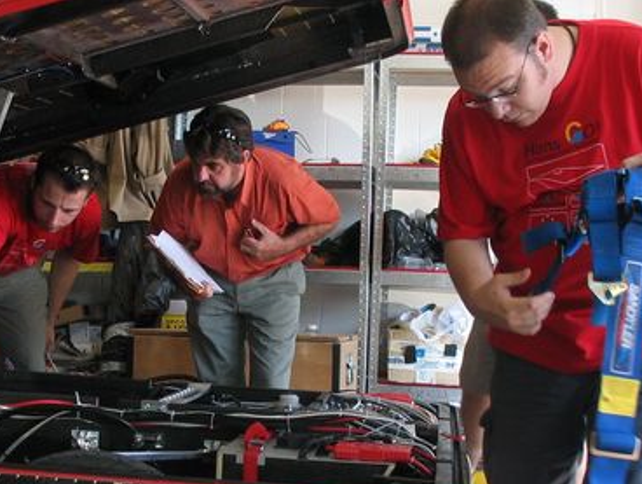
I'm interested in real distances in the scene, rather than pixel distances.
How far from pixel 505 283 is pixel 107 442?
3.15 feet

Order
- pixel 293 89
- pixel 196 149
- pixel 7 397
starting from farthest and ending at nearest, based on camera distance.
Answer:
pixel 293 89 → pixel 196 149 → pixel 7 397

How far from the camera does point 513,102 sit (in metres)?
2.03

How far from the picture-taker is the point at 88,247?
3681mm

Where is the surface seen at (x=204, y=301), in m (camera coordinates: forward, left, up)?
(3.56, 0.43, -0.22)

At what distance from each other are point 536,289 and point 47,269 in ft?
10.9

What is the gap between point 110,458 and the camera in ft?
6.26

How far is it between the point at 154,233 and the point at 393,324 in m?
1.54

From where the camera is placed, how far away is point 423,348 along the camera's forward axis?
4563 mm

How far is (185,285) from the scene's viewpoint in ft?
11.5

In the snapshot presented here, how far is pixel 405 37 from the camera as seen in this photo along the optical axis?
2526 millimetres

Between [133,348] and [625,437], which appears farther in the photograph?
[133,348]

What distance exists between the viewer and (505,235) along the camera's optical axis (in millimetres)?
2269

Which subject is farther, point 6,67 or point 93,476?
point 6,67

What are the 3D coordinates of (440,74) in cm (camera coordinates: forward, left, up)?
(492, -60, 84)

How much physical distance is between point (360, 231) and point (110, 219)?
1351 millimetres

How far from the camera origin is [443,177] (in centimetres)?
229

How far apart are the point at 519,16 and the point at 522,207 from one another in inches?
17.5

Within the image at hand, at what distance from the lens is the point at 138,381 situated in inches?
117

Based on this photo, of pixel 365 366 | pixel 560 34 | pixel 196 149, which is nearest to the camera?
pixel 560 34

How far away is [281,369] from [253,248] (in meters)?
0.53

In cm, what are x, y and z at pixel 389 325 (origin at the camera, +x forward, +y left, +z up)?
(470, -34, -41)

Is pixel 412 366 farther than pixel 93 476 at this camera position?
Yes
